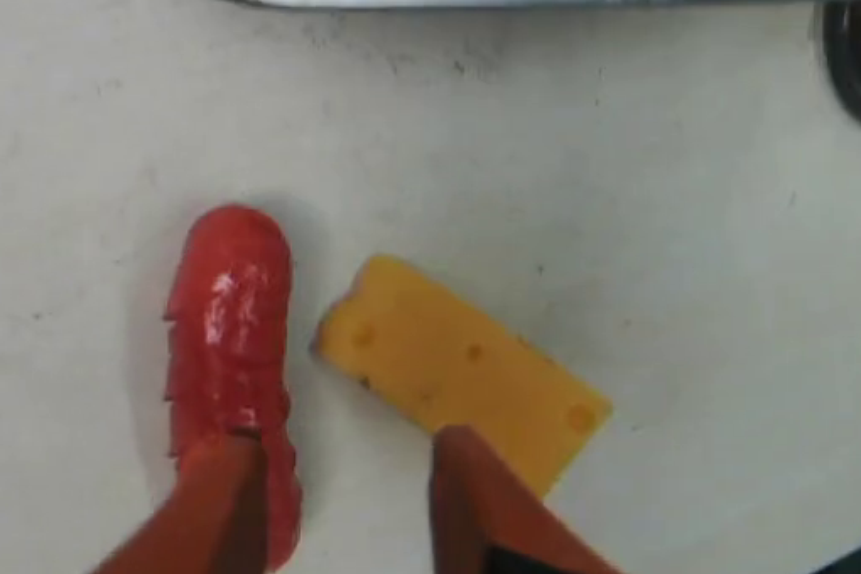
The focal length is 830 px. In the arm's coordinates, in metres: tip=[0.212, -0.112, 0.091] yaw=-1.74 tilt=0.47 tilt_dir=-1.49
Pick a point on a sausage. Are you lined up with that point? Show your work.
Sausage: at (233, 328)
Where the gripper would land: (196, 340)
Error right in the picture ≈ 0.008 m
Error up in the picture ≈ 0.003 m
Picture right, in the arm's axes = (cos(yaw), sin(yaw)) = (cos(-1.74), sin(-1.74)) = (-0.168, -0.986)
Picture up, in the arm's axes = (-sin(yaw), cos(yaw)) = (0.986, -0.168)
Move = error right × picture right + error up × picture up = 0.008 × (-0.168, -0.986) + 0.003 × (0.986, -0.168) = (0.002, -0.008) m
Goal = tip + move = (0.212, -0.112) + (0.002, -0.008) = (0.214, -0.120) m
Distance to move = √(0.002² + (-0.008)²) = 0.008 m
Lined up (within 0.02 m)? 0.008 < 0.02, so yes
